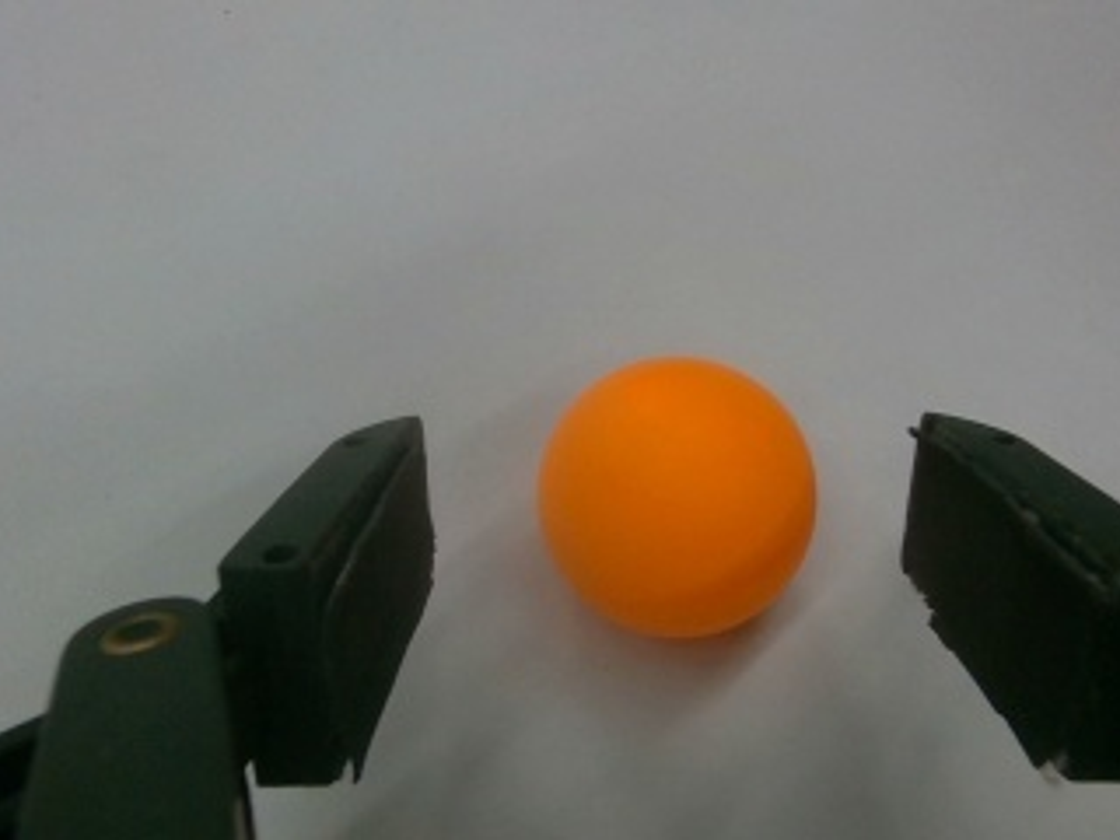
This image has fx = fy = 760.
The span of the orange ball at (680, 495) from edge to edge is 0.038m.
